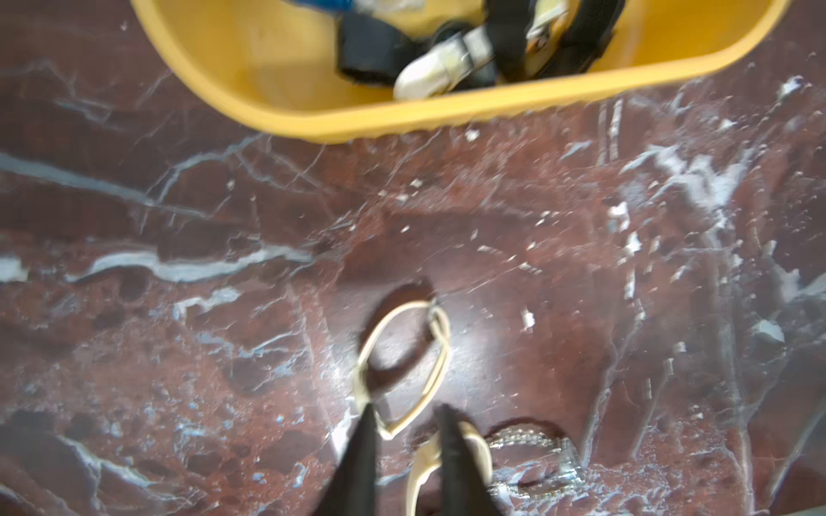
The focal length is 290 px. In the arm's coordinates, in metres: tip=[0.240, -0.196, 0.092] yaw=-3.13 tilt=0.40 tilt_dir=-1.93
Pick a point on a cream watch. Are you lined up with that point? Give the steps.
Cream watch: pixel (429, 392)
Going straight down, the gripper lands at: (391, 330)
Error right in the image ≈ 0.023 m
Error up in the image ≈ -0.039 m
Image right, in the arm's axes = (cos(yaw), sin(yaw)) = (cos(-3.13), sin(-3.13)) = (-1.000, -0.012)
Image up, in the arm's axes = (-sin(yaw), cos(yaw)) = (0.012, -1.000)
Move = error right × image right + error up × image up = 0.023 × (-1.000, -0.012) + (-0.039) × (0.012, -1.000) = (-0.023, 0.039) m
Goal = tip + move = (0.240, -0.196) + (-0.023, 0.039) = (0.217, -0.157) m
Length of the move = √((-0.023)² + 0.039²) = 0.045 m
Lined up (within 0.02 m)? 0.045 ≥ 0.02, so no
